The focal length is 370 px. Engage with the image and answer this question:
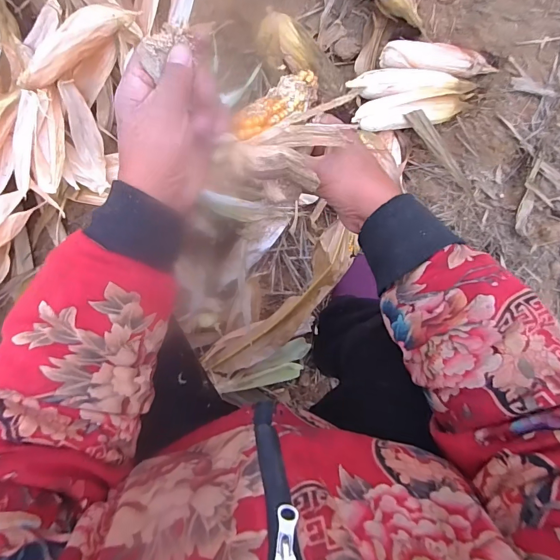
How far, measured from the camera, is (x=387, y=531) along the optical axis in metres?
0.239

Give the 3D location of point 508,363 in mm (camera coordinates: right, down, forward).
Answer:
(150, 51, 263)

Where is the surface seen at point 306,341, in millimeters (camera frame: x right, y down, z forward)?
(47, 112, 747)

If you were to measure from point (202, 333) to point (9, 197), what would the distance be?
0.395m

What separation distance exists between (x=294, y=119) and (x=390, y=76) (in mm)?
507

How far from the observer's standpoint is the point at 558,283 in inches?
28.57

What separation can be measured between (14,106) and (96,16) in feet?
0.549

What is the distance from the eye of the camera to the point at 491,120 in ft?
2.320

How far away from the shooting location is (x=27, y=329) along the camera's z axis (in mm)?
238

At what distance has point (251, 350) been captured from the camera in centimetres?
65.5

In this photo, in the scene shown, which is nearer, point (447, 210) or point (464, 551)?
point (464, 551)

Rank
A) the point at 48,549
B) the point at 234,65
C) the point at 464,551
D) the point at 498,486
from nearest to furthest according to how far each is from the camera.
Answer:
the point at 48,549 → the point at 464,551 → the point at 498,486 → the point at 234,65

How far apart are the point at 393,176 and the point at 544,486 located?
0.548m

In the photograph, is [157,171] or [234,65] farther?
[234,65]

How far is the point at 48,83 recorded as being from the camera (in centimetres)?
46.6

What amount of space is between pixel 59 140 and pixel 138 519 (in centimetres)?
48.9

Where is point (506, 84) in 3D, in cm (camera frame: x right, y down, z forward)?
(44.6, -39.5, 71.8)

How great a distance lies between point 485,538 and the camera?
22.0 centimetres

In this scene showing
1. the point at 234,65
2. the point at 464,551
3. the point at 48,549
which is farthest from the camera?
the point at 234,65

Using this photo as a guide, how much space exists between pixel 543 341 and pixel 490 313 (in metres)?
0.037

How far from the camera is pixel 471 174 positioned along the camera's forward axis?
713 mm

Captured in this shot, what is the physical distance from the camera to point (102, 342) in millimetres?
237

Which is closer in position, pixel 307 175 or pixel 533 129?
pixel 307 175
